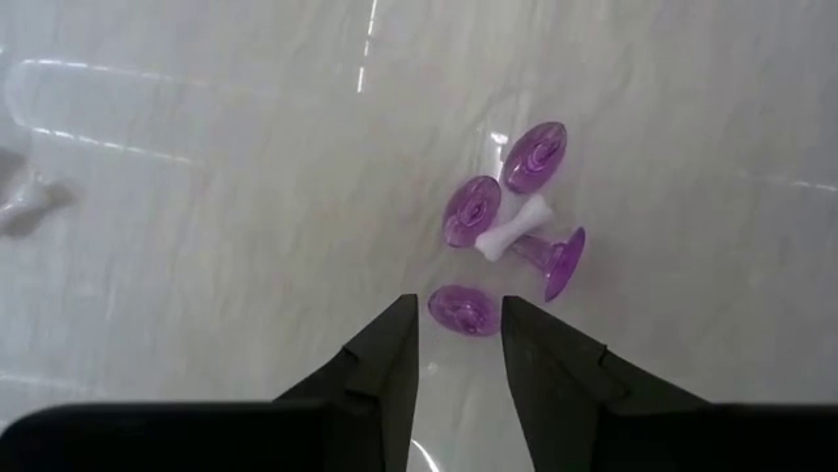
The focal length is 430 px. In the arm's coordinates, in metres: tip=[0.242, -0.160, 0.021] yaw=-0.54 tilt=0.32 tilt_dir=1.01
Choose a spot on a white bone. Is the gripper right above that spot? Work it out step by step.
White bone: pixel (516, 230)
Going straight down, the gripper lands at: (454, 298)
Error right in the image ≈ 0.019 m
Error up in the image ≈ 0.022 m
Image right, in the arm's axes = (cos(yaw), sin(yaw)) = (cos(-0.54), sin(-0.54)) = (0.858, -0.514)
Image up, in the arm's axes = (-sin(yaw), cos(yaw)) = (0.514, 0.858)
Move = error right × image right + error up × image up = 0.019 × (0.858, -0.514) + 0.022 × (0.514, 0.858) = (0.028, 0.009) m
New position = tip + move = (0.242, -0.160) + (0.028, 0.009) = (0.270, -0.151) m
Length of the move = √(0.028² + 0.009²) = 0.029 m
Lined up (within 0.02 m)? 0.029 ≥ 0.02, so no
